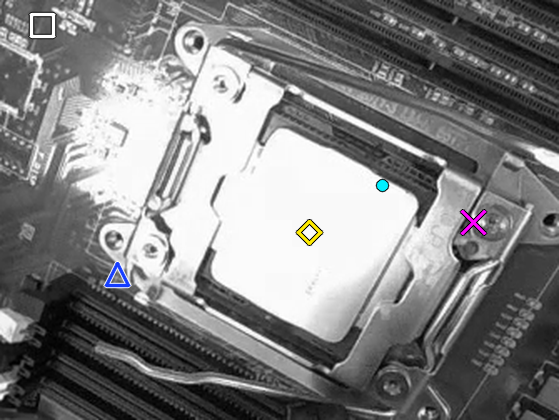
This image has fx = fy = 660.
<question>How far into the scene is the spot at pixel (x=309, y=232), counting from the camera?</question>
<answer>15.5 cm.</answer>
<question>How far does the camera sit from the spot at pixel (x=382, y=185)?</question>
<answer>15.0 cm.</answer>
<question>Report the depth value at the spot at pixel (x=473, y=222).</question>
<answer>14.8 cm.</answer>
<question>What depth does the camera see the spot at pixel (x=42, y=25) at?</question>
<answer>17.1 cm.</answer>
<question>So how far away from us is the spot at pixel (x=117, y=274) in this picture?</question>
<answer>17.8 cm.</answer>
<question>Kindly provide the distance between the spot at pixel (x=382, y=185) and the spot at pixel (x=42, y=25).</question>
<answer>9.7 cm.</answer>
